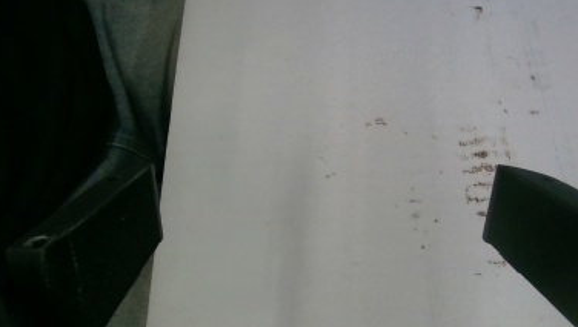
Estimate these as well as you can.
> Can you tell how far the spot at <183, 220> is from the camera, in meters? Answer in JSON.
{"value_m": 0.237}
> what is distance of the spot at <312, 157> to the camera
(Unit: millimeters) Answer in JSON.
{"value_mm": 250}
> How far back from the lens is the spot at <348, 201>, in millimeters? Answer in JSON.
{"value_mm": 242}
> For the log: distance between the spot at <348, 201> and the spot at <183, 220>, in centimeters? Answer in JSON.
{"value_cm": 11.8}
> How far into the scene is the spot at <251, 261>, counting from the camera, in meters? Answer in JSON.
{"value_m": 0.230}
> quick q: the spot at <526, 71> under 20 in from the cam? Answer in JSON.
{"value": true}
